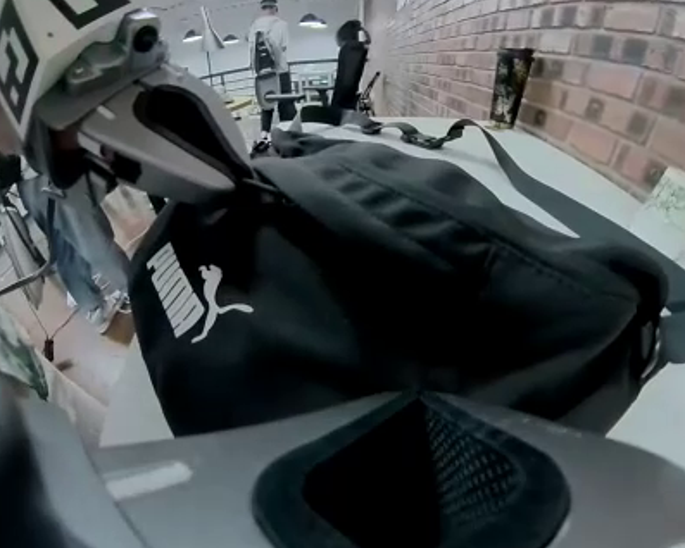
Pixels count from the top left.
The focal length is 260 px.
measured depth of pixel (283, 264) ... 13.9 cm
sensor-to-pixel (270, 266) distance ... 14.1 cm
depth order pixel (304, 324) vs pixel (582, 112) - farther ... Pixel (582, 112)
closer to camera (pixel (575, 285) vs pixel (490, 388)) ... Pixel (575, 285)
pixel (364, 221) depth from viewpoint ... 12.0 cm
